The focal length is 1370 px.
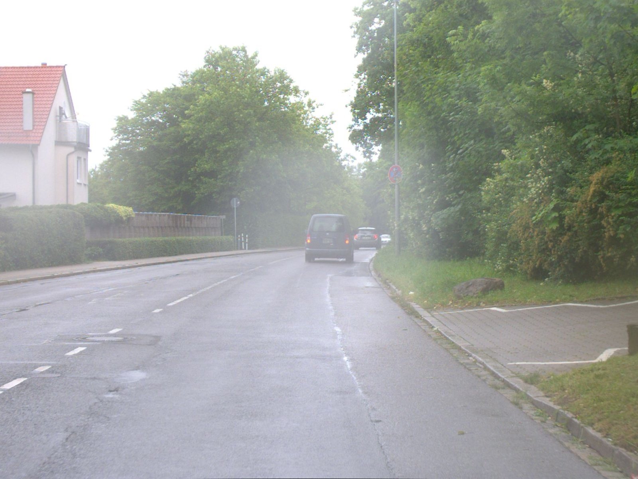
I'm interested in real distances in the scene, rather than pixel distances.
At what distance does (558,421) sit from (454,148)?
88.2 feet

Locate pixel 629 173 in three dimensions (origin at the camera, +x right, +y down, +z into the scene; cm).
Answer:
(489, -103, 2159)

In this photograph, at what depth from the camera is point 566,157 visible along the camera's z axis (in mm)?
25534

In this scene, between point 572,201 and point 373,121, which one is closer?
point 572,201

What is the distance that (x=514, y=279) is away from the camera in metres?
26.6

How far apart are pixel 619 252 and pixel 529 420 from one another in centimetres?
1180

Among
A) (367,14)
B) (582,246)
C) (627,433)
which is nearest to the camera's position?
(627,433)

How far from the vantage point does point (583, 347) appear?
15731mm

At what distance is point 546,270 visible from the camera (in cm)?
2515

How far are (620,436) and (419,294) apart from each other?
17.5 meters

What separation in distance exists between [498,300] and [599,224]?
2093 mm

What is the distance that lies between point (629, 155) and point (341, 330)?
21.3 feet

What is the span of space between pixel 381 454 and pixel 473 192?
27.7 meters

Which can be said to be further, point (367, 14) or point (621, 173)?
point (367, 14)

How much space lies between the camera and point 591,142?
2299cm

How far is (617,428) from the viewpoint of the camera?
926cm

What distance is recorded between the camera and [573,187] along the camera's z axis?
2359 cm

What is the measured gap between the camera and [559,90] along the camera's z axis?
2765cm

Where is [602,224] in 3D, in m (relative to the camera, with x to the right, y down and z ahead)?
(4.54, -0.24, 21.95)

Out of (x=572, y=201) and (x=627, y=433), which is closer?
(x=627, y=433)

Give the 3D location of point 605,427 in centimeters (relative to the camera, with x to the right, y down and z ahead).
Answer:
(198, 129, 947)

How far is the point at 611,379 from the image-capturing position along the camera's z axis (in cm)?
1168

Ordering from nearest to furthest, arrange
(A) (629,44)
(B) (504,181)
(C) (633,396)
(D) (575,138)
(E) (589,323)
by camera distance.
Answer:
(C) (633,396)
(E) (589,323)
(A) (629,44)
(D) (575,138)
(B) (504,181)
